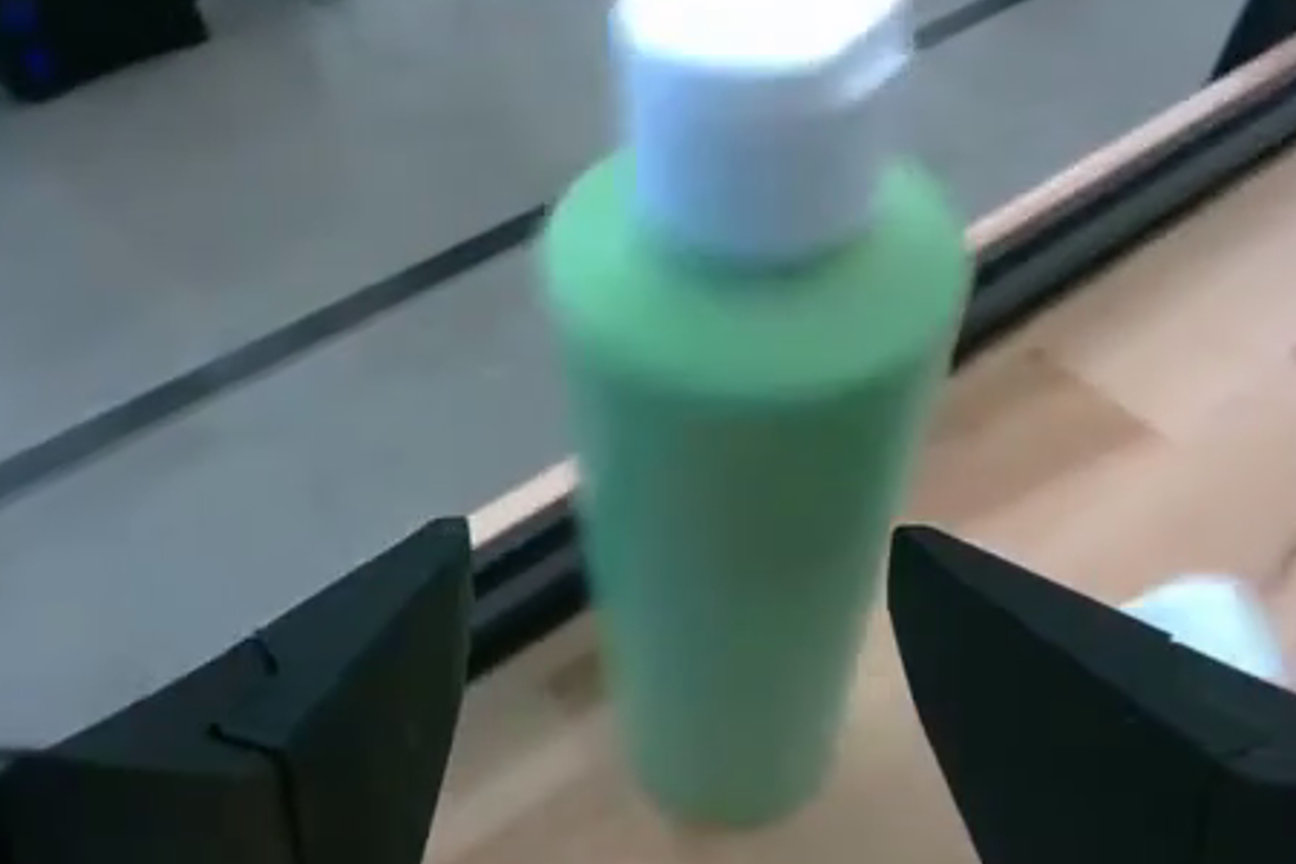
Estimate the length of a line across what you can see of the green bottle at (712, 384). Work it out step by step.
True size ≈ 4.4 cm
Endpoints: (571, 406), (950, 349)
Apparent size = √((950 - 571)² + (406 - 349)²) = 383 px
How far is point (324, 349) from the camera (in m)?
1.553
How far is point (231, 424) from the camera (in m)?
1.453
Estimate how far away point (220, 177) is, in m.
1.930
